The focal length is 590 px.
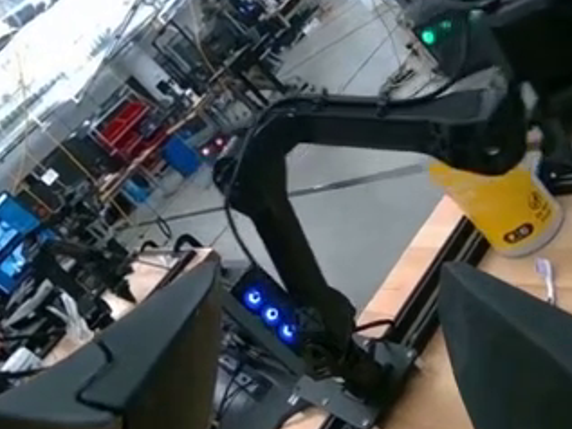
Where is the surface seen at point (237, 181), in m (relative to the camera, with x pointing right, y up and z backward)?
(-0.052, 0.036, -0.616)

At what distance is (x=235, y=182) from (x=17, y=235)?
289.1 centimetres

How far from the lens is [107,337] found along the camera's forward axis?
0.242 feet

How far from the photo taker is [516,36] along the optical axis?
0.450 meters

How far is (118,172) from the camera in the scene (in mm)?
5374

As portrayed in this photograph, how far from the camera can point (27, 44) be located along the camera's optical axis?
4.986m

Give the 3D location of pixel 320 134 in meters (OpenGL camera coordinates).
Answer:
(0.033, 0.079, -0.572)

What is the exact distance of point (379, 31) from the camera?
5062 millimetres

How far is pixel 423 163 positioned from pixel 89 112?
3.215 m

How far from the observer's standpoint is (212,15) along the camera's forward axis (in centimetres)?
533.7

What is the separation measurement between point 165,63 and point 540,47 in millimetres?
5220

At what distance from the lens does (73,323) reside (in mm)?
2186

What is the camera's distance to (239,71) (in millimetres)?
5470

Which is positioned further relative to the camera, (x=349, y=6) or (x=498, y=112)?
(x=349, y=6)

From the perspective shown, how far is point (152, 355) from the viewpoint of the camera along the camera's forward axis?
0.227ft

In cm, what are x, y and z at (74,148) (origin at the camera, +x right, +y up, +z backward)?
(-190.1, 59.4, -522.5)

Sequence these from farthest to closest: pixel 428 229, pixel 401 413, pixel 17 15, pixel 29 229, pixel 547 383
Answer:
pixel 17 15
pixel 29 229
pixel 428 229
pixel 401 413
pixel 547 383

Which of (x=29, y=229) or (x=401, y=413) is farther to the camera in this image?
(x=29, y=229)

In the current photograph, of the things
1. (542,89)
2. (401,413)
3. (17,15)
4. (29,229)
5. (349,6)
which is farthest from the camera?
(349,6)

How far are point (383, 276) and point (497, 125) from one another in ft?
7.779

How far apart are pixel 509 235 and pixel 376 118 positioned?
0.338 meters

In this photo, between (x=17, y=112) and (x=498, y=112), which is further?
(x=17, y=112)

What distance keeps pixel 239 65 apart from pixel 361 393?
5.006 meters
